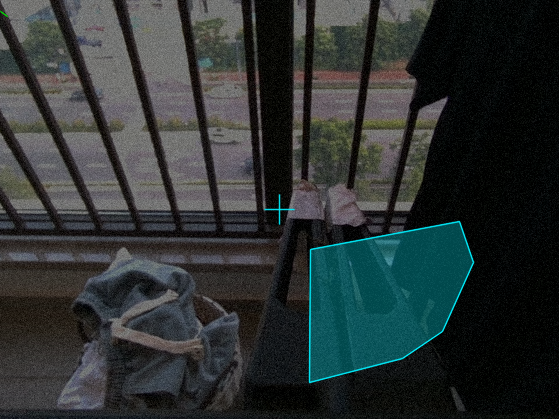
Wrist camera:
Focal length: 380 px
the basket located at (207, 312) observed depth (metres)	0.955
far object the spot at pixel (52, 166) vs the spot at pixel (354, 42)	spot at pixel (52, 166)
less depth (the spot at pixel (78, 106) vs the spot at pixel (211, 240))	spot at pixel (78, 106)
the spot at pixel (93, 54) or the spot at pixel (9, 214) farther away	spot at pixel (9, 214)
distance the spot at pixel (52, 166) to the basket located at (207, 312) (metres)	0.611
